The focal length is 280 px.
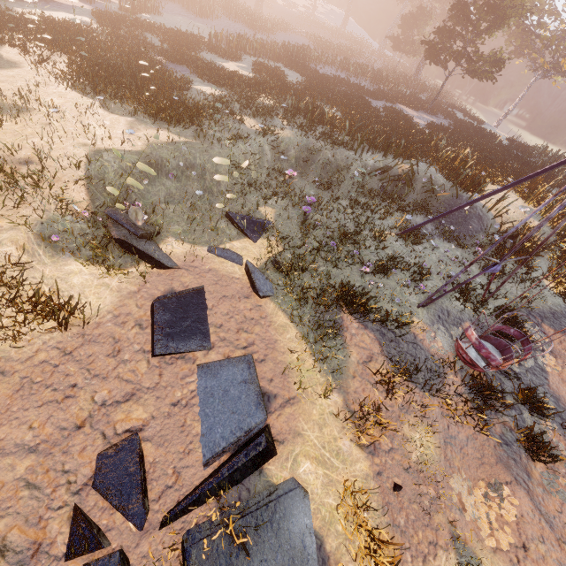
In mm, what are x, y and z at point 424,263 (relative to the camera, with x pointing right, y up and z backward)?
(4762, 672, -9555)

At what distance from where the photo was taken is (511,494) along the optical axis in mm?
5562

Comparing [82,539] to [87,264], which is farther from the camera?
[87,264]

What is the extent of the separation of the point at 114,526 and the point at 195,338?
9.65 feet

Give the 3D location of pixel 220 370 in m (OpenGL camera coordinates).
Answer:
(-1.20, -1.67, -5.44)

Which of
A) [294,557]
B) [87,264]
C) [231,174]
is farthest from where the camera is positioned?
[231,174]

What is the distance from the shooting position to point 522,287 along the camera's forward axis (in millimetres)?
10539

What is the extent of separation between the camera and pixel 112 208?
22.8 ft

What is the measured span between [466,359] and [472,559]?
3.70m

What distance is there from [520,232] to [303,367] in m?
12.4

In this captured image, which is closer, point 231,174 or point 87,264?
point 87,264

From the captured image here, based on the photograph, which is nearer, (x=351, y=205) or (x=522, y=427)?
(x=522, y=427)

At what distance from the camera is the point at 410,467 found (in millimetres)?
5176

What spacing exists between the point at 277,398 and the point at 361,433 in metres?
1.64

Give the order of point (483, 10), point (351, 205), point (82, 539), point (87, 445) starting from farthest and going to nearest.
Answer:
point (483, 10) → point (351, 205) → point (87, 445) → point (82, 539)

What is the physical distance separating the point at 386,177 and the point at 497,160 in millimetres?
11870

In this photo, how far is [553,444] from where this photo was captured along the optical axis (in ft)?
22.1

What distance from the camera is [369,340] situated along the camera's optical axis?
701 cm

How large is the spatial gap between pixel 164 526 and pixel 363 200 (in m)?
11.8

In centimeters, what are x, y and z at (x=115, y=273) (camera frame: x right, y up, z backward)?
(-374, 21, -631)

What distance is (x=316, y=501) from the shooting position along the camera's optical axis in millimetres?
4453

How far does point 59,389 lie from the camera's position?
4547mm

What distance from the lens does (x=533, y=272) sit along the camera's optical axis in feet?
37.3
